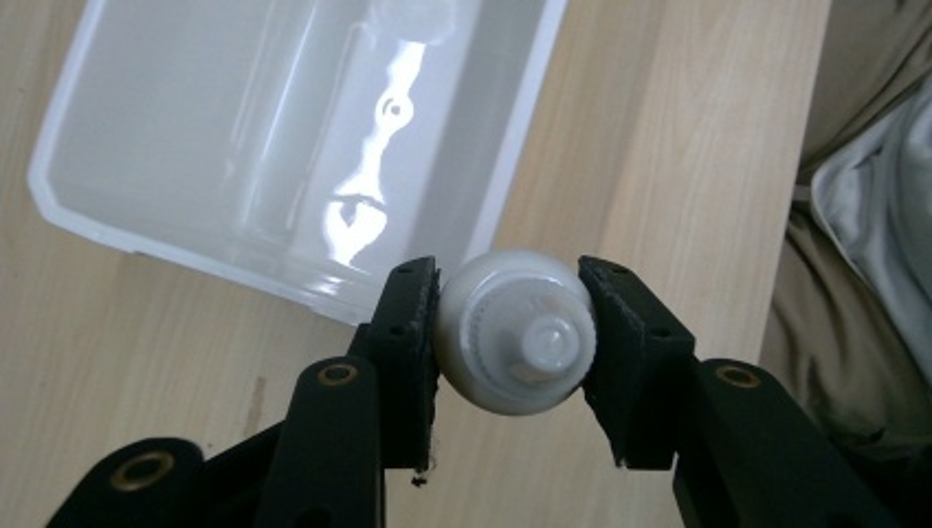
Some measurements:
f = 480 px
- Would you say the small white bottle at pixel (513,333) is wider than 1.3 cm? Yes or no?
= Yes.
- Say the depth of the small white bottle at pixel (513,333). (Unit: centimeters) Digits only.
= 8.0
